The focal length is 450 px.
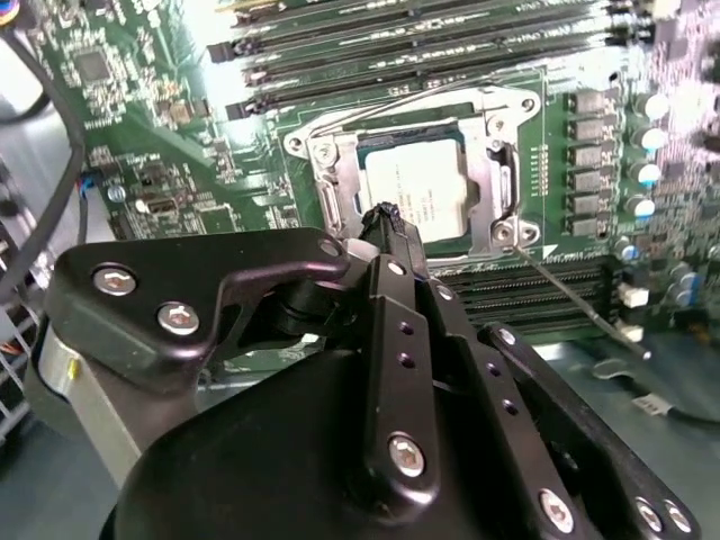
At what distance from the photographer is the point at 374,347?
8.6 cm

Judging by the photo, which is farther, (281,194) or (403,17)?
(281,194)

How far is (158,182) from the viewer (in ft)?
0.657

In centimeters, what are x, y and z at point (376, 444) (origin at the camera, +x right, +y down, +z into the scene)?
(0.3, 2.6, 6.4)

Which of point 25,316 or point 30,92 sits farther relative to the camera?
point 25,316

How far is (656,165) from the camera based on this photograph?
0.175 metres

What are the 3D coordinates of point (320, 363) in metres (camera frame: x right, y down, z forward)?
(-0.007, 0.019, 0.085)

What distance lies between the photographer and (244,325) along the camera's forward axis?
103 millimetres

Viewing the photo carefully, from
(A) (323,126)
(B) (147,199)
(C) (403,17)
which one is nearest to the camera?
(C) (403,17)

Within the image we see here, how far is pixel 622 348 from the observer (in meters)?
0.217

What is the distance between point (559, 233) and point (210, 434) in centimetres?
18.1

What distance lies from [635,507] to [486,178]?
12.2 centimetres

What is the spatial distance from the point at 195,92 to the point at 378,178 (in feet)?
0.272

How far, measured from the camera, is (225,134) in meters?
0.189

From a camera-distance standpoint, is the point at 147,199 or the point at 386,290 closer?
the point at 386,290

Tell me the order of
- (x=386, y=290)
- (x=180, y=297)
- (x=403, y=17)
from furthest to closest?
(x=403, y=17)
(x=386, y=290)
(x=180, y=297)

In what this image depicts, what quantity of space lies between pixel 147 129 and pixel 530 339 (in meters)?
0.205

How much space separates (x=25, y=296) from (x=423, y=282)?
0.216 metres

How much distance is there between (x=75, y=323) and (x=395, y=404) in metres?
0.052

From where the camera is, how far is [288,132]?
7.34 inches

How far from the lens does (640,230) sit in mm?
197

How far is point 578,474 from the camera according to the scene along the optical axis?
0.311 feet

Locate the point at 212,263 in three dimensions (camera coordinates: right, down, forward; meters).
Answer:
(-0.029, -0.001, 0.089)
